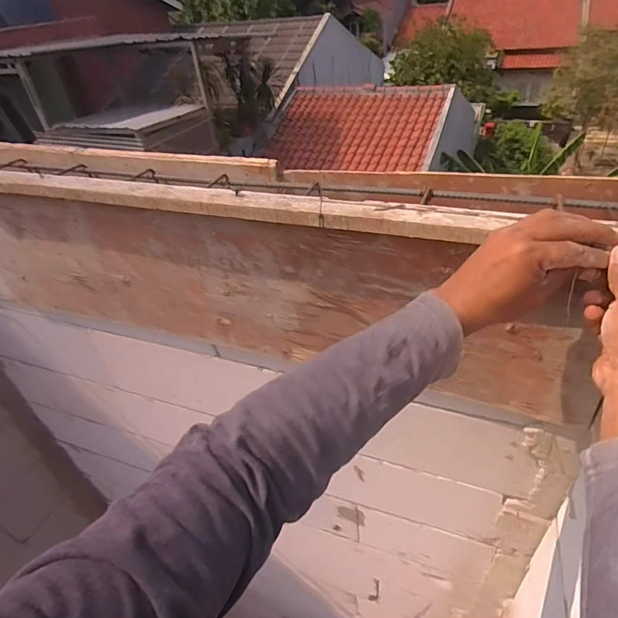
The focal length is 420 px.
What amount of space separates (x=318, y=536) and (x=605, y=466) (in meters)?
1.239

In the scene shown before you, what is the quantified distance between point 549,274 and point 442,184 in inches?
9.59

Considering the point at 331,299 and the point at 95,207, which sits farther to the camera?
the point at 95,207

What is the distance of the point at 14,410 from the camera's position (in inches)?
52.80

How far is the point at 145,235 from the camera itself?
686 millimetres

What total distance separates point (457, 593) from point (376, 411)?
98.3cm

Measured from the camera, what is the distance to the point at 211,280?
699mm

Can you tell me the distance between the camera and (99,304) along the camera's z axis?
0.870m

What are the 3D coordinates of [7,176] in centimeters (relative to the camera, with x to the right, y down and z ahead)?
(-50.4, -22.6, 73.5)

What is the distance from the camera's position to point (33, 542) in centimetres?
147.9

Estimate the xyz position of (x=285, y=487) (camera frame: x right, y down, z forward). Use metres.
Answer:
(-0.017, 0.137, 0.338)

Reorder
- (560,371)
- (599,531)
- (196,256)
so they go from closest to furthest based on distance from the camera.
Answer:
(599,531) → (560,371) → (196,256)

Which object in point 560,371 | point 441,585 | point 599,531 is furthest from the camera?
point 441,585

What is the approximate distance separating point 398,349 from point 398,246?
189 mm

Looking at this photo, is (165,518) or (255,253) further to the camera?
(255,253)

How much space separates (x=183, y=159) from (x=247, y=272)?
8.69 inches

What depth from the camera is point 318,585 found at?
4.698ft

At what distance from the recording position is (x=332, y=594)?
142.7cm

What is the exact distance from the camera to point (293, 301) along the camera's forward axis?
2.122ft

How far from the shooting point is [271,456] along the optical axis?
1.095 ft

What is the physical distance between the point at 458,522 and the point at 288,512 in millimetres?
692

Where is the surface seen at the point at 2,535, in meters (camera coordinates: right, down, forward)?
(-0.932, 0.687, 1.394)

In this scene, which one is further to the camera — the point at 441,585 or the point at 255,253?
the point at 441,585
